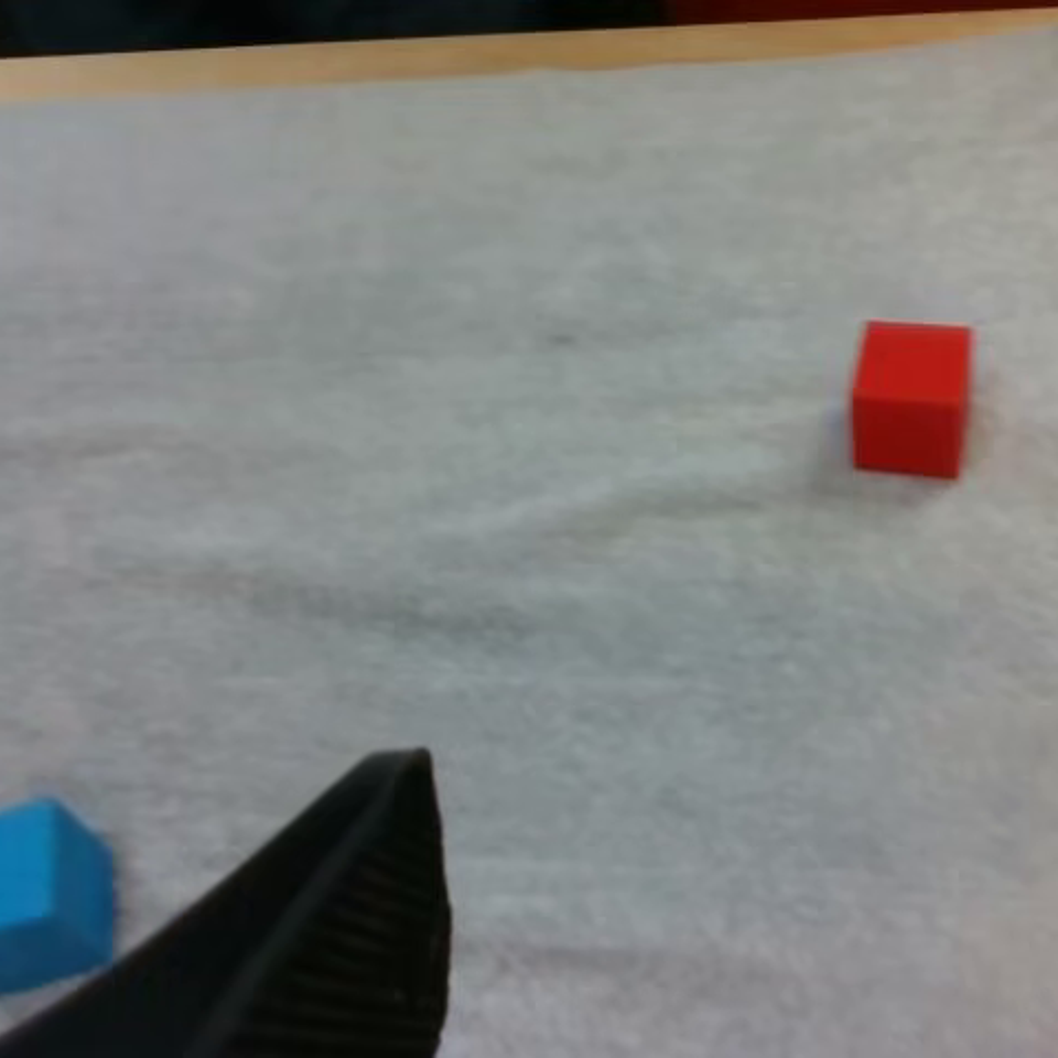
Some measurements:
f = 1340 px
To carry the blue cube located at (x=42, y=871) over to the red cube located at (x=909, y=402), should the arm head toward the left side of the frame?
no
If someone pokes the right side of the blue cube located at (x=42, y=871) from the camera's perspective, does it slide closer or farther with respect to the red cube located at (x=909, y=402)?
farther
